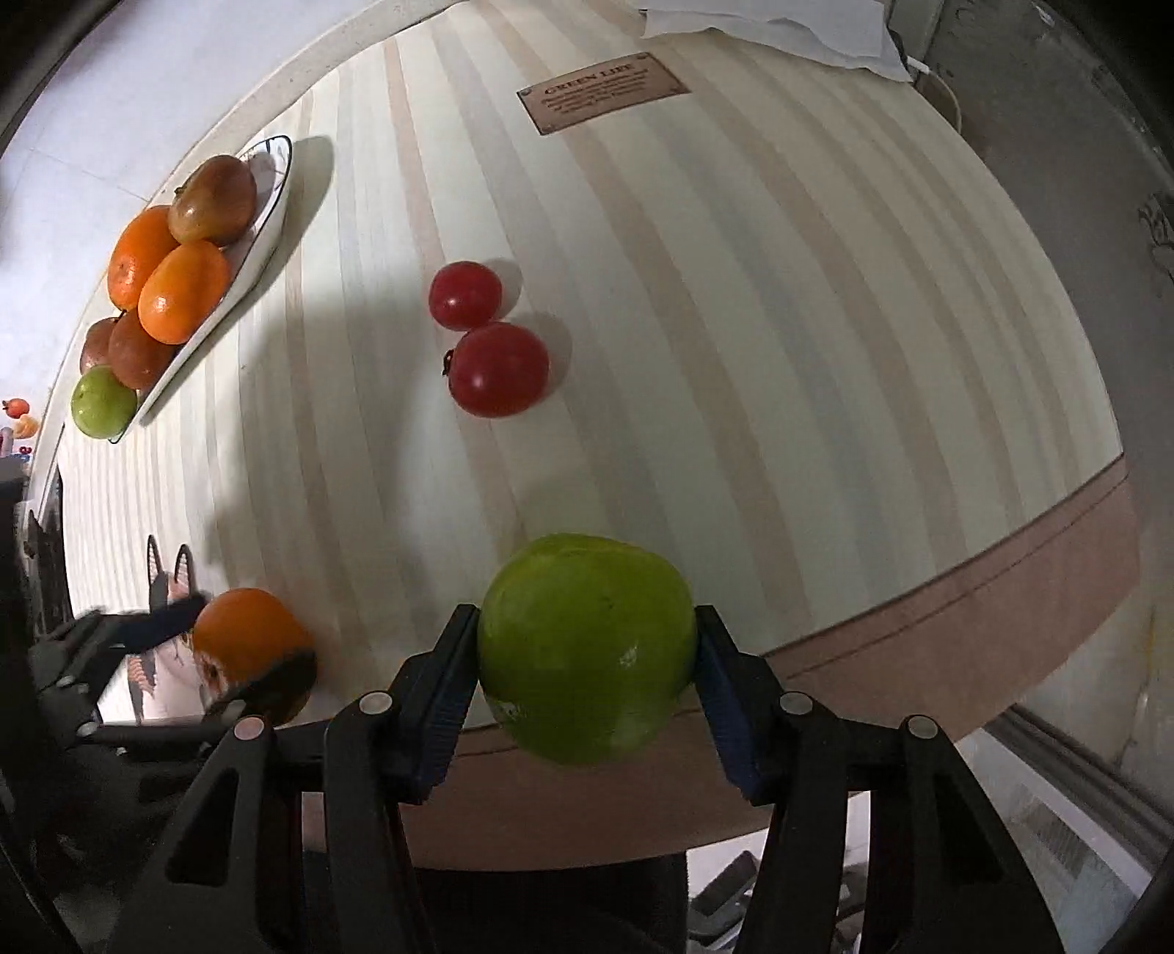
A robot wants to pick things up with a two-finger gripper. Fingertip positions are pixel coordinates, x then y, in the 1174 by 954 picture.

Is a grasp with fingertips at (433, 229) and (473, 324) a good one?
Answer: No

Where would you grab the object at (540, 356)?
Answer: [[459, 448], [561, 313]]

